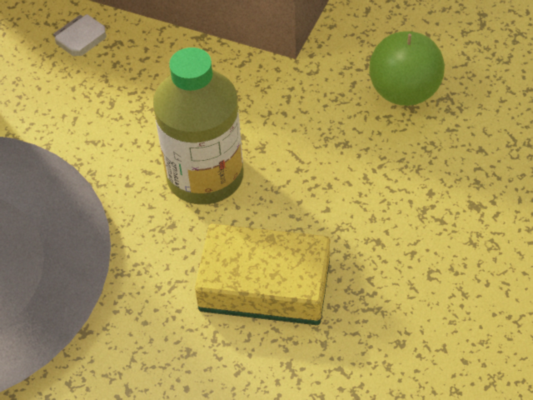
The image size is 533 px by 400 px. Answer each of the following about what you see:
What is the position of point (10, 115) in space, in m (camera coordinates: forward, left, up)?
(0.949, 0.216, 0.071)

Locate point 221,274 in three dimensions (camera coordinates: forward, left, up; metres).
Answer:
(0.807, 0.032, -0.053)

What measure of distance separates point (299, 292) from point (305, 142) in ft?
0.547

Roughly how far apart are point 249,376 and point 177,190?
16.8 cm

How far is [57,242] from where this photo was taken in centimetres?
85.9

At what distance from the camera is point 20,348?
0.801 metres

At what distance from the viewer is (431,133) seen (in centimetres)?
92.0

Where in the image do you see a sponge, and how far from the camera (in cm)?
(263, 274), 80.6 cm

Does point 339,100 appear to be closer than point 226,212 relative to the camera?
No

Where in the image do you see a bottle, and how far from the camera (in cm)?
[199,129], 81.4 cm

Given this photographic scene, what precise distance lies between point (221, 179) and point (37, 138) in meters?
0.171

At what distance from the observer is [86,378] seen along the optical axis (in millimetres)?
797

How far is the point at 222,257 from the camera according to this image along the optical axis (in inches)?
32.13

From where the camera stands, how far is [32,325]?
81.3 cm

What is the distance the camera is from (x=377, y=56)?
0.910 m

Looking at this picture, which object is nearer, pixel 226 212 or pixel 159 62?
pixel 226 212

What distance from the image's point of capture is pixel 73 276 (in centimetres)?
83.6

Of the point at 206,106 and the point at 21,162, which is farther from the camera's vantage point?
the point at 21,162

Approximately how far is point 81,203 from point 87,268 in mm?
61
